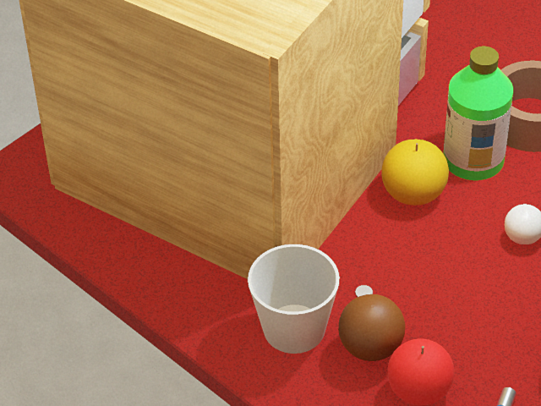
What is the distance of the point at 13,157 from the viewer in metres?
1.79

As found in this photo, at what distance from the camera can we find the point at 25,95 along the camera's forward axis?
10.460 feet

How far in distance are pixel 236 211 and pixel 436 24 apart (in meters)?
0.47

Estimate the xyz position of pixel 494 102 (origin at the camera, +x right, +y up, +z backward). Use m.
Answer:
(0.238, 0.106, -1.677)

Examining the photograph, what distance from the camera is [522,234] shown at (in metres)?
1.66

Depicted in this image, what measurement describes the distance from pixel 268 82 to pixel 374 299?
0.26 metres

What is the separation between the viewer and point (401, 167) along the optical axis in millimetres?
1689

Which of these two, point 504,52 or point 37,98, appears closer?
point 37,98

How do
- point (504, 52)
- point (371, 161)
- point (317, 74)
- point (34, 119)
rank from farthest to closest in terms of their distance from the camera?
point (34, 119)
point (504, 52)
point (371, 161)
point (317, 74)

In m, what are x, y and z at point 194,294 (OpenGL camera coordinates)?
(-0.079, -0.096, -1.653)

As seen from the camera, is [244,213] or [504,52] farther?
[504,52]

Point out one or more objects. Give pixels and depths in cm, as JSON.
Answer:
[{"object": "cup", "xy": [293, 290], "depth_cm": 162.4}, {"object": "bottle", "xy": [478, 117], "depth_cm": 168.6}]

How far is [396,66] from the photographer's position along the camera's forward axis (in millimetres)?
1682

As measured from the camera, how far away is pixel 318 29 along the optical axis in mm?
1464

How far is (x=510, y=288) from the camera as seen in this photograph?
1650mm

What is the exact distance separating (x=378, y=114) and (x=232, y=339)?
0.29 meters

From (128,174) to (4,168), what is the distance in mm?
195

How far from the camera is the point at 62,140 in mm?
1688
